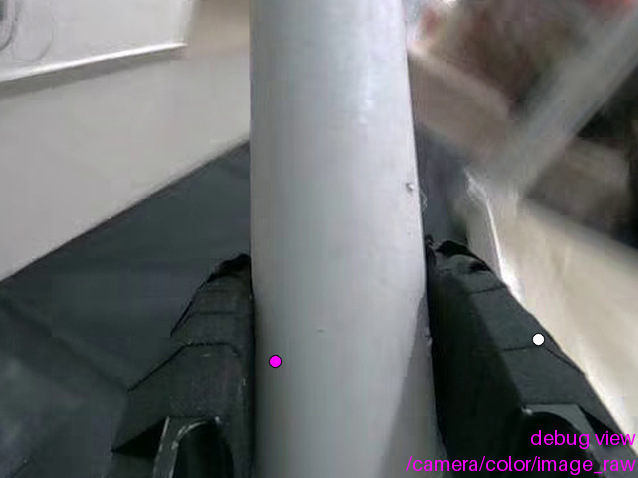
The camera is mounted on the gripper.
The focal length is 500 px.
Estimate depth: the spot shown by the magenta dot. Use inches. 3.1 in.
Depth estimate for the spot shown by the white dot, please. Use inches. 2.7 in.
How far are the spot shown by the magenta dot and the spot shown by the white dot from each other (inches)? 1.5 in.
